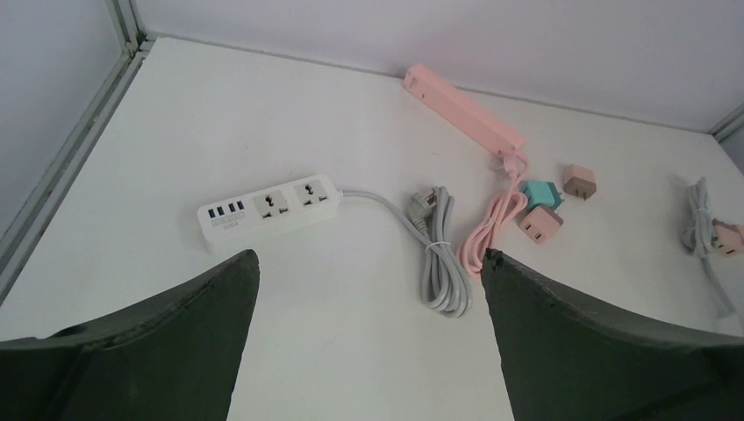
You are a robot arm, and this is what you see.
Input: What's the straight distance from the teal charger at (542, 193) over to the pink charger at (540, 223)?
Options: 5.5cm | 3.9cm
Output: 5.5cm
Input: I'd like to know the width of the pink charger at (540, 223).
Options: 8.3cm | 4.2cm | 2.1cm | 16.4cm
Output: 4.2cm
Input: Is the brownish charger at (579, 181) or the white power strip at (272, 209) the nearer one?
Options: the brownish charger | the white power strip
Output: the white power strip
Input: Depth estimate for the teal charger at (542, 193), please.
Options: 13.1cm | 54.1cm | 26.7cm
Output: 54.1cm
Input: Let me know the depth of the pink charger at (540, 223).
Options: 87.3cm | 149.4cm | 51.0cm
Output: 51.0cm
